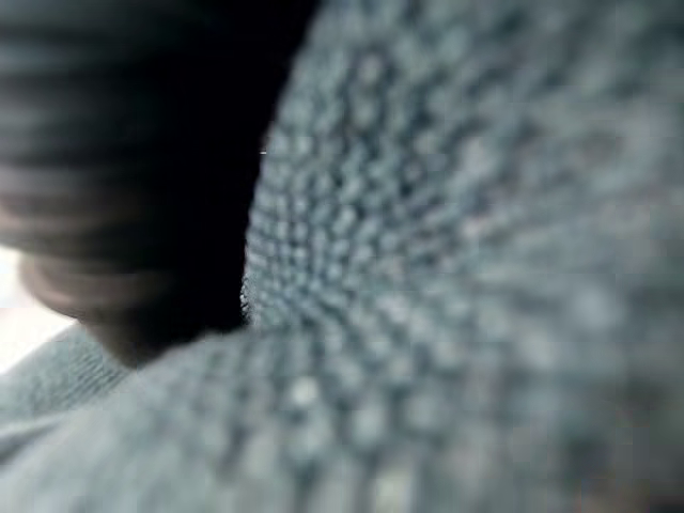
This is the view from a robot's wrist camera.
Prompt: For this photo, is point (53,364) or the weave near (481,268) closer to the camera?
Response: weave near (481,268)

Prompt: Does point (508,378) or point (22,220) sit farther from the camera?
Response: point (22,220)

